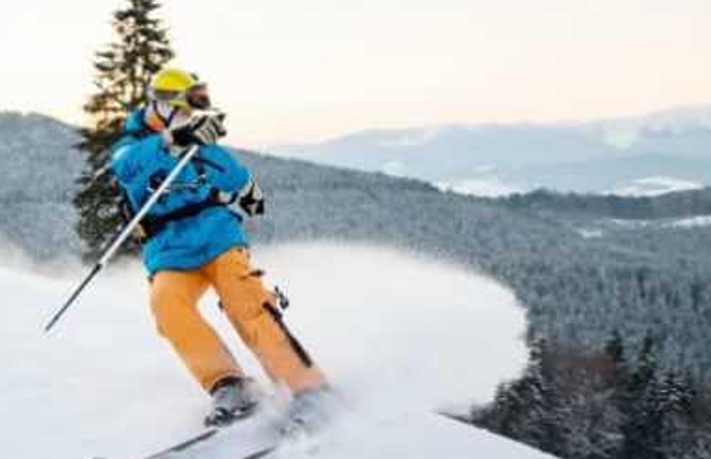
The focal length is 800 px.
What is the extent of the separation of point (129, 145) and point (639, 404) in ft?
169

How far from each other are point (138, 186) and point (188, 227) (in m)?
0.51

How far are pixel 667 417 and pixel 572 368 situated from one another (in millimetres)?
8339

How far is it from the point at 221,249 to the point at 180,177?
0.59m

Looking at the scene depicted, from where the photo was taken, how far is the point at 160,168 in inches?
216

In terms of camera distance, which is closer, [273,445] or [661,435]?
[273,445]

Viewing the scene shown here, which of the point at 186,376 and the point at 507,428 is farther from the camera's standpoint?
the point at 507,428

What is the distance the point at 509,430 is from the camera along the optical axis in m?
50.3

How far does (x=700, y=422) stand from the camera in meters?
56.4

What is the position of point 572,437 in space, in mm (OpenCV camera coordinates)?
(13577, 13107, 52763)

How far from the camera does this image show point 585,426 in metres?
53.2

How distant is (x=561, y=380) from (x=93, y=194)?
43.8 metres

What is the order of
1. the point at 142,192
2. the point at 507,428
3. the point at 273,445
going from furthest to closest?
1. the point at 507,428
2. the point at 142,192
3. the point at 273,445

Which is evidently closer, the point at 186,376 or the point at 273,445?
the point at 273,445

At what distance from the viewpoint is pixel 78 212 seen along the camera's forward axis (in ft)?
72.7

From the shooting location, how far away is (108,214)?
21873 mm

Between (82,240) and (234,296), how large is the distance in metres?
18.7

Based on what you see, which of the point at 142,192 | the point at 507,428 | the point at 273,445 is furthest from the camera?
the point at 507,428

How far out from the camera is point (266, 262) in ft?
31.6

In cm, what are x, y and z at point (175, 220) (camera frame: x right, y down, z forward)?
(-124, -6, 542)

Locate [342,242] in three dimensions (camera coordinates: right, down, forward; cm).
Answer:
(-21, 20, 1221)

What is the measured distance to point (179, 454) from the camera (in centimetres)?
426

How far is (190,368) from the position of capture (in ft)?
16.5
